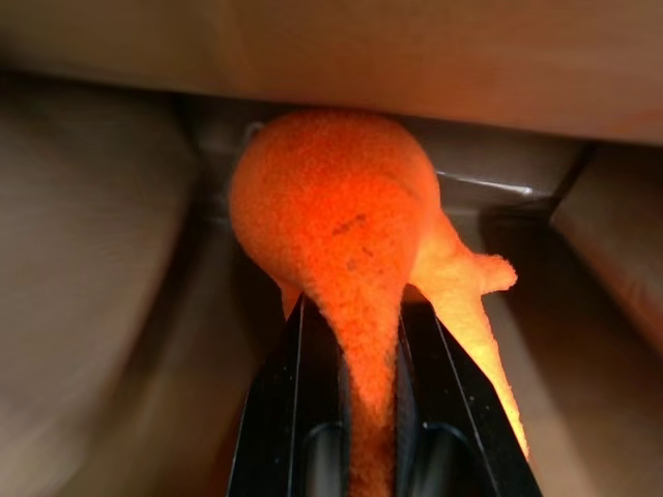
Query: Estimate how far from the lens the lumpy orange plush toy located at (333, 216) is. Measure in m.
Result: The lumpy orange plush toy located at (333, 216) sits about 0.077 metres away.
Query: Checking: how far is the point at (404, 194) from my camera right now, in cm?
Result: That's 8.3 centimetres.
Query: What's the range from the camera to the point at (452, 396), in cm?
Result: I'd say 6.4 centimetres.
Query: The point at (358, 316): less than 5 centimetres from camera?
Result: no
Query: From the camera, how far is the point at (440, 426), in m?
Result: It's about 0.060 metres away.
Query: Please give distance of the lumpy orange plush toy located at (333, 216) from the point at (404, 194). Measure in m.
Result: It's about 0.017 metres.
